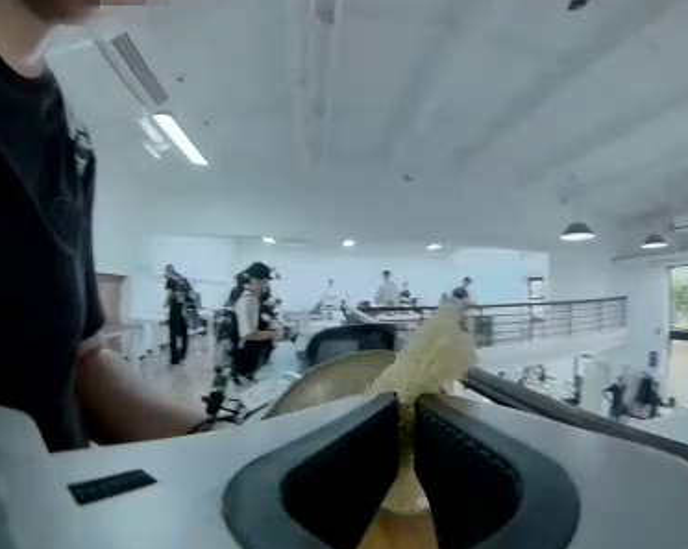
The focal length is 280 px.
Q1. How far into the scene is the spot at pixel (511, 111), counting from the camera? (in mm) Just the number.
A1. 2958

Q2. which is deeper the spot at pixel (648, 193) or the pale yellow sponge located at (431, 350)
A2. spot at pixel (648, 193)

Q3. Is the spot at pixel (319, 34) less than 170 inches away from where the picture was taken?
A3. Yes.

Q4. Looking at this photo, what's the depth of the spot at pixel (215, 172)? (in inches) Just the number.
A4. 180.3

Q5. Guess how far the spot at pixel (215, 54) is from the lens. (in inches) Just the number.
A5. 90.6

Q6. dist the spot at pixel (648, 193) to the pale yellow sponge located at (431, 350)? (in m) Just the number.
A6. 6.923

